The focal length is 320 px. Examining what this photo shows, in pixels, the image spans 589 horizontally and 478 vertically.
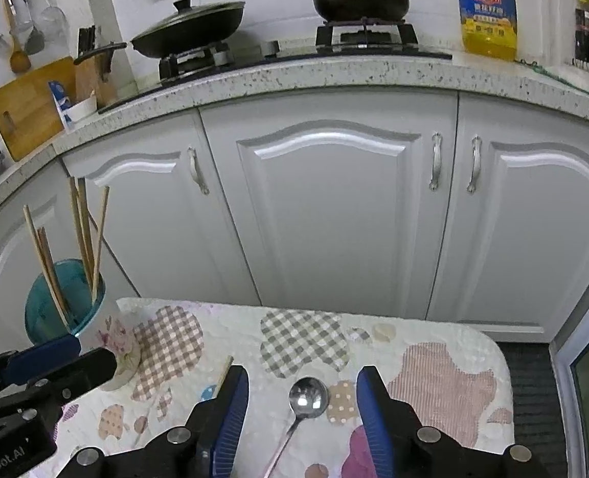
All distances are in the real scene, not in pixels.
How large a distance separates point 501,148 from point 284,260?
0.521 metres

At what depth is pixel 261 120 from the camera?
526 mm

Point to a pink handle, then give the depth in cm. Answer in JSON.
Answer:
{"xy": [290, 439], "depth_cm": 25.3}

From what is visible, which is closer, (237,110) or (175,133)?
(237,110)

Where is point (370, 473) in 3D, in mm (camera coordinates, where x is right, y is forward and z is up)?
(68, 214, -202)

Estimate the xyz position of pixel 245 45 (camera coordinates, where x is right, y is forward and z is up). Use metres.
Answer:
(-0.166, 0.928, 0.675)

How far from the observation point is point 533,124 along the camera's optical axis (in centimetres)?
39.6

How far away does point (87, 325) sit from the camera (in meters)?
0.268

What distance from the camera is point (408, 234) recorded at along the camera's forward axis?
0.608m

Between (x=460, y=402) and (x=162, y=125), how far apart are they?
0.652m

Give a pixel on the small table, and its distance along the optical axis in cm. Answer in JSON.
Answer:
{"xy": [463, 383], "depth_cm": 26.5}

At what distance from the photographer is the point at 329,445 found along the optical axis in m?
0.243

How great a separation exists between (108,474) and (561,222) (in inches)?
29.11

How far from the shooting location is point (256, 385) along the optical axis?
307 mm

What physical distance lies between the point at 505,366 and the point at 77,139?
0.880 m

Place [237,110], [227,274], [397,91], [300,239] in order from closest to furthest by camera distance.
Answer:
[397,91] → [237,110] → [300,239] → [227,274]

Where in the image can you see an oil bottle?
(486, 5)

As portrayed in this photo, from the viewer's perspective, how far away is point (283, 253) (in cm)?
71.8

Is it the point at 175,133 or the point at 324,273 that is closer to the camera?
the point at 175,133

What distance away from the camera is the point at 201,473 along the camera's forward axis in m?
0.059
